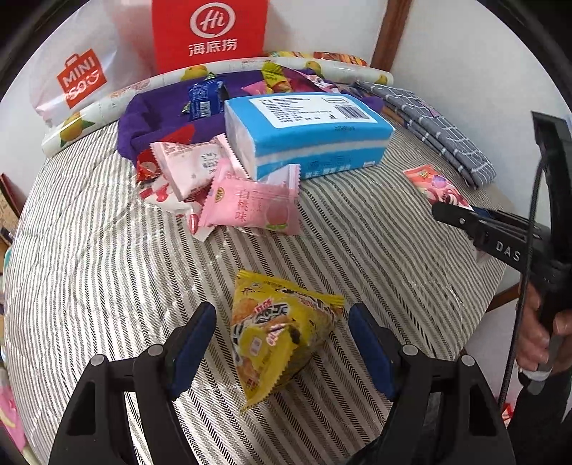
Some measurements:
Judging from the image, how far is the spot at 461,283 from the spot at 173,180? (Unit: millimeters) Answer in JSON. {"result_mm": 267}
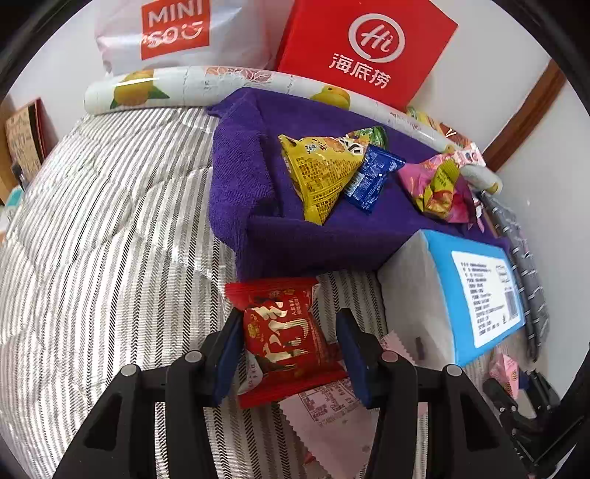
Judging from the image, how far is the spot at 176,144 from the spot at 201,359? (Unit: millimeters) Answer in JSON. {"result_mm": 197}
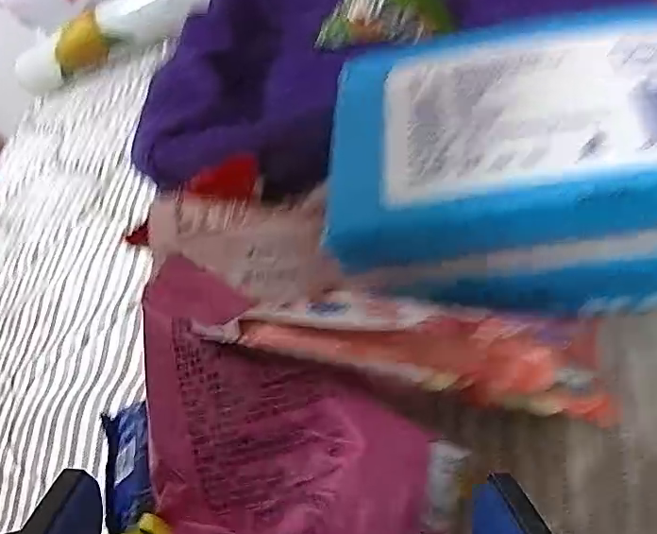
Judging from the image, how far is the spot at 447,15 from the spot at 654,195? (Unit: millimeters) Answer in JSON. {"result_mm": 198}
